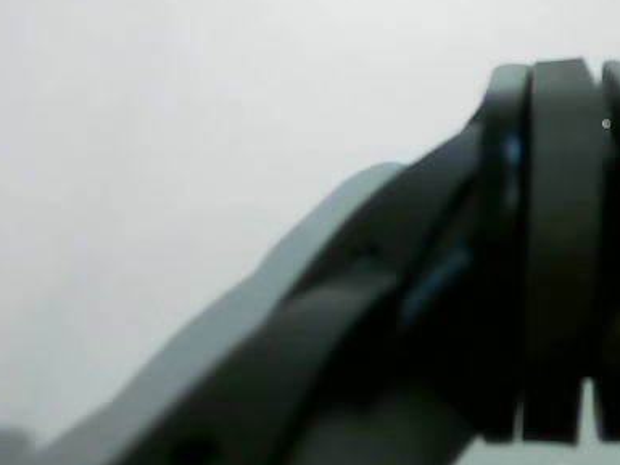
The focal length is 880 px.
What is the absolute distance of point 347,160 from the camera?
0.148m

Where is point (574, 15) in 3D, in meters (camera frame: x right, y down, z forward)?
(0.046, -0.039, 0.148)

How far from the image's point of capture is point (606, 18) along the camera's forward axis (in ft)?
0.488

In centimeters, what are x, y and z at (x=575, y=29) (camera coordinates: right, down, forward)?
(4.6, -3.6, 14.8)

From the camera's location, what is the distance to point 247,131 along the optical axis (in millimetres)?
146

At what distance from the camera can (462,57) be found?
0.147 meters

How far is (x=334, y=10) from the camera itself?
145 mm

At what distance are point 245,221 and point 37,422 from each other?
4.1 cm

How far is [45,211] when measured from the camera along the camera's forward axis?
0.144 m

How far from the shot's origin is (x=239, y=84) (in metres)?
0.145

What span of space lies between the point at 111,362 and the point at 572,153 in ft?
0.272

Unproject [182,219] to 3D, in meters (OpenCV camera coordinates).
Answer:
(-0.018, -0.002, 0.146)

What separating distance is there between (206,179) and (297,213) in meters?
0.015

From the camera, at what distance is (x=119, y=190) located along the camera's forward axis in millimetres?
145

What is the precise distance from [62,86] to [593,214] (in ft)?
0.278

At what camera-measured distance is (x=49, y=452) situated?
0.486 ft
